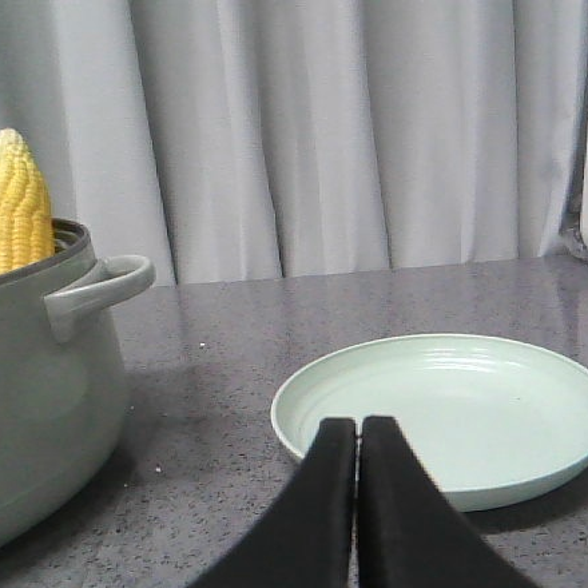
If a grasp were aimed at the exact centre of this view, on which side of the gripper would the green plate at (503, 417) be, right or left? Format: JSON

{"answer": "right"}

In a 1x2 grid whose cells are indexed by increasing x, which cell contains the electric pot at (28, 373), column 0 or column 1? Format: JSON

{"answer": "column 0"}

